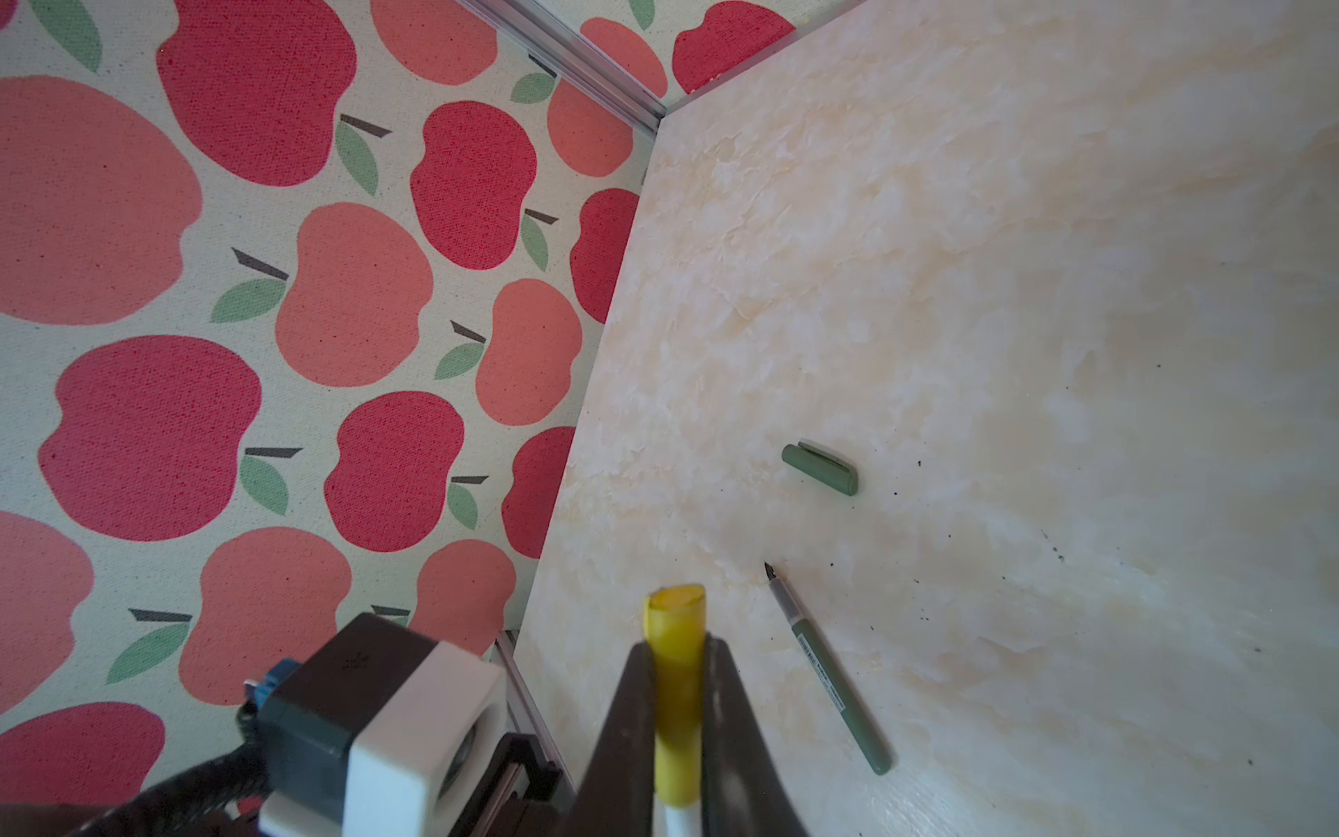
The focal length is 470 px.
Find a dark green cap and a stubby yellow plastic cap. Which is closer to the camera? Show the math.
Dark green cap: at (818, 469), depth ≈ 31.0 cm
Stubby yellow plastic cap: at (677, 696), depth ≈ 8.7 cm
Depths: 8.7 < 31.0
Closer to the camera: stubby yellow plastic cap
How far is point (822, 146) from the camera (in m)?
0.39
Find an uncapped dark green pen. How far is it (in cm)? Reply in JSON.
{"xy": [834, 674], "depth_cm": 27.5}
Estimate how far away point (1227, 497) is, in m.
0.18
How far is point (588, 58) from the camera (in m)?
0.61
